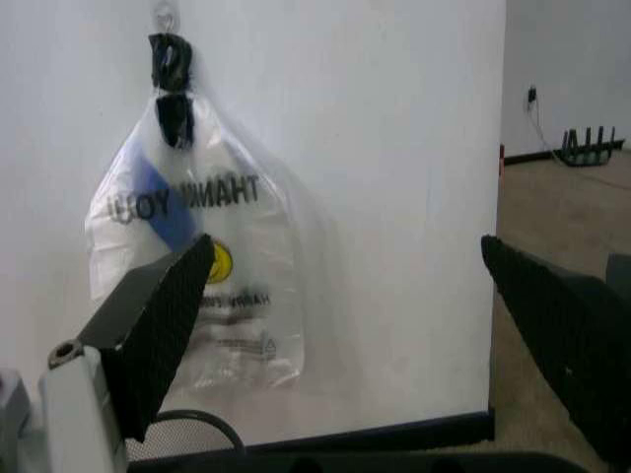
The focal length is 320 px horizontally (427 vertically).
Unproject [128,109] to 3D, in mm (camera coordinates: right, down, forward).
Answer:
(-284, -150, 490)

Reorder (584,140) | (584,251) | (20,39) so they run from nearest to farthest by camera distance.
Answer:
(20,39), (584,251), (584,140)

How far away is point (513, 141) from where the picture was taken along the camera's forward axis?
239.7 centimetres

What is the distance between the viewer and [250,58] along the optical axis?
0.478 m

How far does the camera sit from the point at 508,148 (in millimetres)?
2379

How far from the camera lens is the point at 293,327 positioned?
522 millimetres

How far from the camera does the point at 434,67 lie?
486 mm

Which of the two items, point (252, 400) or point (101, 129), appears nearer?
point (101, 129)

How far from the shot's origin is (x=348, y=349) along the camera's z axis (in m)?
0.583

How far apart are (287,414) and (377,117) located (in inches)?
17.01

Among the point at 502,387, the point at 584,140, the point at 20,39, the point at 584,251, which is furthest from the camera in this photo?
the point at 584,140

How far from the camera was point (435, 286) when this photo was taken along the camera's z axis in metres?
0.561

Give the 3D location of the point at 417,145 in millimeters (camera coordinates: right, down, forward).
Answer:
(166, -113, 510)

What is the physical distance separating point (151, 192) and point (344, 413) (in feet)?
1.465

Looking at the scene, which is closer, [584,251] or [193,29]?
[193,29]

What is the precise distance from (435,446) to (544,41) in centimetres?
253.4

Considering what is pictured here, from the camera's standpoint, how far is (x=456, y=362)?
23.39 inches

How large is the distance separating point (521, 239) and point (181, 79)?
1.465 m

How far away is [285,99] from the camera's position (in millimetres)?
492

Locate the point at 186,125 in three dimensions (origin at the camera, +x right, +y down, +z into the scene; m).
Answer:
(-0.189, -0.128, 0.479)

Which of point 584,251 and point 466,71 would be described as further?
point 584,251

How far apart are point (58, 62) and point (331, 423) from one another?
0.638 metres

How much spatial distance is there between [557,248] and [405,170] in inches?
46.45
